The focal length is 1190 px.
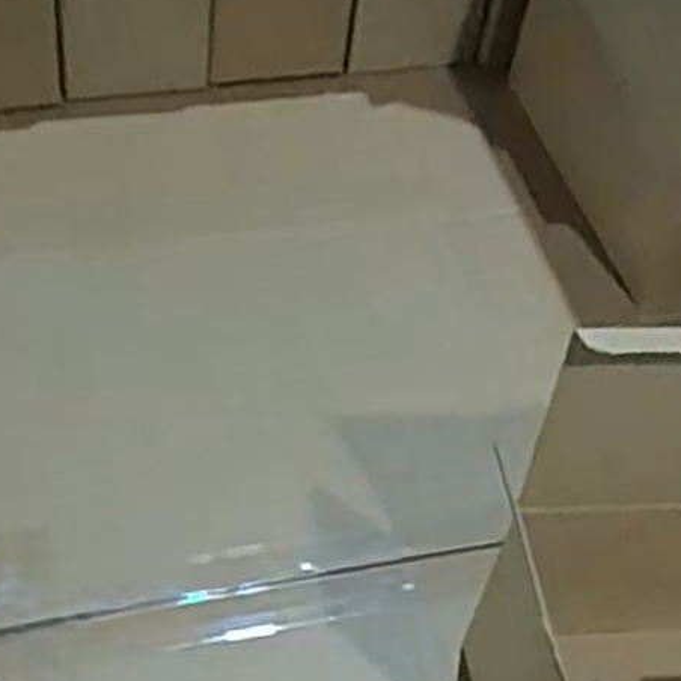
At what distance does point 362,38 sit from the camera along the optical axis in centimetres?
76.6

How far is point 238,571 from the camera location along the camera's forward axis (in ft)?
1.695

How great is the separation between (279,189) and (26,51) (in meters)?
0.166

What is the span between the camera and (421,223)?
683 mm

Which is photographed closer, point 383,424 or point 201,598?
point 201,598

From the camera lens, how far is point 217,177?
674mm

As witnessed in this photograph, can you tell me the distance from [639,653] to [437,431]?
0.138m

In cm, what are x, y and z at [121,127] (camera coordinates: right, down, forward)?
(-12.9, -12.6, 69.5)

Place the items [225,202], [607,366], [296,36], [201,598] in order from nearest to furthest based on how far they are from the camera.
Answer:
[607,366]
[201,598]
[225,202]
[296,36]

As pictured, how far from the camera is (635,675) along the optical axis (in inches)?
20.01

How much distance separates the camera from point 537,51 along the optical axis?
70.5 cm

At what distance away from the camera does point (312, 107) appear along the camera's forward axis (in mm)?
740

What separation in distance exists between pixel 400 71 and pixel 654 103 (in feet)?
0.824

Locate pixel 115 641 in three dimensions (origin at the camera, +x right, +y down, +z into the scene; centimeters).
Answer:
(-9.3, 12.4, 48.9)

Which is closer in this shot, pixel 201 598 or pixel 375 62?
pixel 201 598

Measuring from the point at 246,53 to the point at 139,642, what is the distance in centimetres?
39.2

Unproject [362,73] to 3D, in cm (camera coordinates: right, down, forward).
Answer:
(1.4, -17.8, 78.5)

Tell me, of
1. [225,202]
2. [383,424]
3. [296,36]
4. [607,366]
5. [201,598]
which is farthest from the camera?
[296,36]

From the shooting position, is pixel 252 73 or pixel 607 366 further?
pixel 252 73

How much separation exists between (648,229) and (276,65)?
10.41 inches

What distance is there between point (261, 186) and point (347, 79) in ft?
0.467

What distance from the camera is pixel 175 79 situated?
731 mm

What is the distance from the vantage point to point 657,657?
51.2 cm
